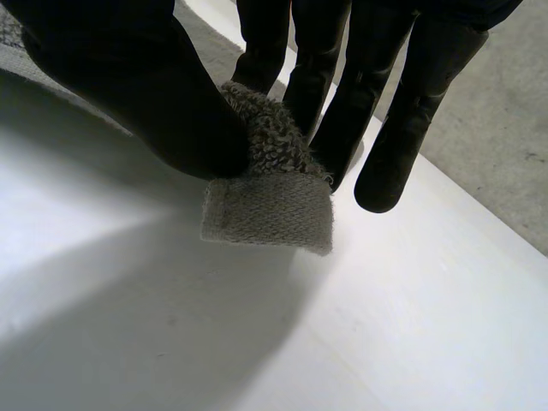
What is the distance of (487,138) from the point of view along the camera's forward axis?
567 mm

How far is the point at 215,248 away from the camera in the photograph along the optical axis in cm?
17.4

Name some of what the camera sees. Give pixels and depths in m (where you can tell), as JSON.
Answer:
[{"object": "table", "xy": [129, 343], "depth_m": 0.120}, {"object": "towel", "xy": [270, 206]}]

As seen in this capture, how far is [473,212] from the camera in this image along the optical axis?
20.29 inches

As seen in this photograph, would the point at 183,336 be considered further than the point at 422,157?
No

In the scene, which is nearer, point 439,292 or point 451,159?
point 439,292

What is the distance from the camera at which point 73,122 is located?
0.592 ft

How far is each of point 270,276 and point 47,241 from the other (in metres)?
0.103

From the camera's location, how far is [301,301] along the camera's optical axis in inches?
7.09

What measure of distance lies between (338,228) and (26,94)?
0.211 meters

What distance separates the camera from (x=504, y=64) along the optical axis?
53.0 centimetres

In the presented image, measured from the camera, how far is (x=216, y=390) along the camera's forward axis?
124mm

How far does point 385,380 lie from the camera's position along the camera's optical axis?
6.77 inches

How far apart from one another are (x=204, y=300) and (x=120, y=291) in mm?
35

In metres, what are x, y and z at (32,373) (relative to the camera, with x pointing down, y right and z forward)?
(0.051, -0.071, 0.100)

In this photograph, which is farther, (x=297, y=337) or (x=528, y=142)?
(x=528, y=142)

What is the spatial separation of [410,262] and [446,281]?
4.3 centimetres

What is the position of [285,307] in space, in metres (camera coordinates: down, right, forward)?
(0.053, 0.007, 0.171)
